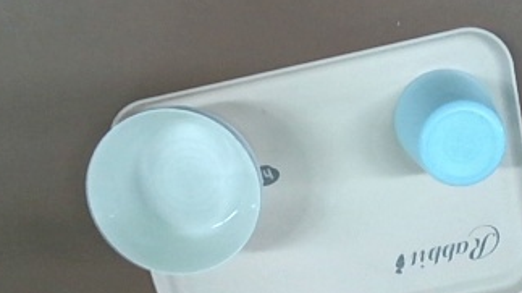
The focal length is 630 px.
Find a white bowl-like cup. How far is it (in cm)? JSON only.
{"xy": [172, 185], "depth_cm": 46.9}
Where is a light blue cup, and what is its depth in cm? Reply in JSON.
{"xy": [448, 125], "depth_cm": 39.3}
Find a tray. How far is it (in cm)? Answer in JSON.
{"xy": [362, 245], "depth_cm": 50.1}
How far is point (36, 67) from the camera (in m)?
0.466
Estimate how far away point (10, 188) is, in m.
0.489
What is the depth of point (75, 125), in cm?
47.7
